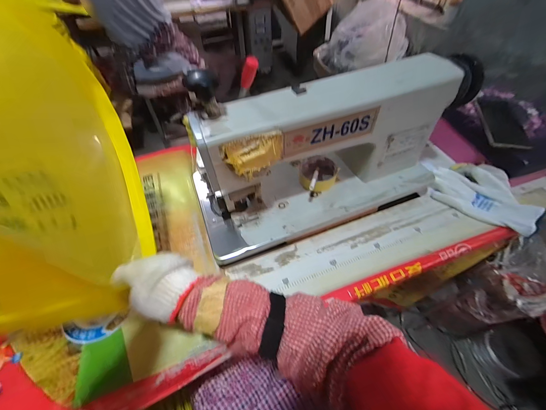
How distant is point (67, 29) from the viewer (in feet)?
4.69

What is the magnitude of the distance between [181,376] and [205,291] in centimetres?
17.8

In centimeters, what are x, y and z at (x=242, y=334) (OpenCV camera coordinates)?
(-3.6, 15.1, 28.6)

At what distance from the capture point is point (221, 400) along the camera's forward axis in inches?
17.21

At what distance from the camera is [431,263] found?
0.47m

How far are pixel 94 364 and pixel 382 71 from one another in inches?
26.21

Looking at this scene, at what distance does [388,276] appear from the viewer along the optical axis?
0.46 m

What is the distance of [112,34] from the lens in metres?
1.17

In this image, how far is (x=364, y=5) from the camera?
3.927ft

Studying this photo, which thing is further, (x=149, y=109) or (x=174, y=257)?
(x=149, y=109)

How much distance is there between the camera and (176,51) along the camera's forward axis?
128.9 cm

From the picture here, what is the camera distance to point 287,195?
0.52 m

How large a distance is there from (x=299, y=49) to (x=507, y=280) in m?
2.28

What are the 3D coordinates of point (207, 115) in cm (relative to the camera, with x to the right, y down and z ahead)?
(-9.3, -12.7, 34.5)

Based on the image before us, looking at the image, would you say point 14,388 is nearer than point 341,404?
No

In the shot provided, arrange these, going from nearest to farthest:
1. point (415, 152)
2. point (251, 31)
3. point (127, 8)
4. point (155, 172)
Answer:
point (415, 152), point (155, 172), point (127, 8), point (251, 31)

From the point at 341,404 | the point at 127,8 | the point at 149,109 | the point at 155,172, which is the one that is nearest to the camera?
the point at 341,404

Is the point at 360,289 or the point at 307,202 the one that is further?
the point at 307,202

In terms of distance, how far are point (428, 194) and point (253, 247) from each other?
436 mm

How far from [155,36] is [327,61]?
882 mm

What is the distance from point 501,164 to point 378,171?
1.151 feet

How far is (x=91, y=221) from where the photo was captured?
400 millimetres

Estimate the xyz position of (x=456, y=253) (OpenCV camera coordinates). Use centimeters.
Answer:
(36.1, 9.6, 48.1)
